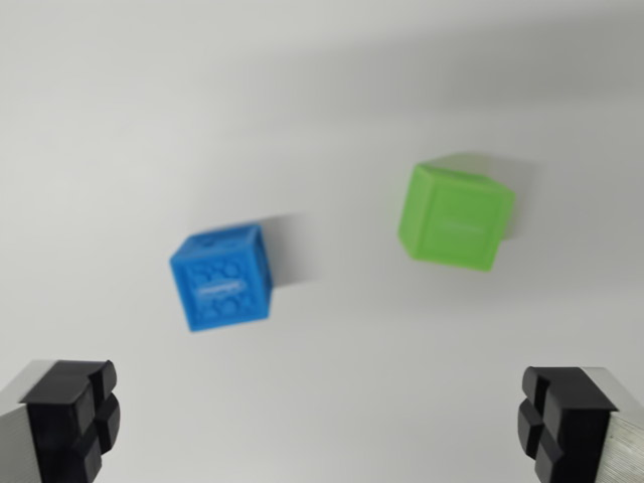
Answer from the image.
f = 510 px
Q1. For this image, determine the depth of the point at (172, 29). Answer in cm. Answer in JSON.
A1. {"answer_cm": 33.6}

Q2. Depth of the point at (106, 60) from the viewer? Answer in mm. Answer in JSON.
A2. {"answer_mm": 340}

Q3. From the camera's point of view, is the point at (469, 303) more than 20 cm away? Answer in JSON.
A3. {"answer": true}

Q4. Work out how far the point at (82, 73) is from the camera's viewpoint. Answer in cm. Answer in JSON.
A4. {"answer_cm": 34.3}

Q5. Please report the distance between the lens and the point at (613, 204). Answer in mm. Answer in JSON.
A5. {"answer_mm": 378}

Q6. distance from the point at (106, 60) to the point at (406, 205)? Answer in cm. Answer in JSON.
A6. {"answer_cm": 22.6}

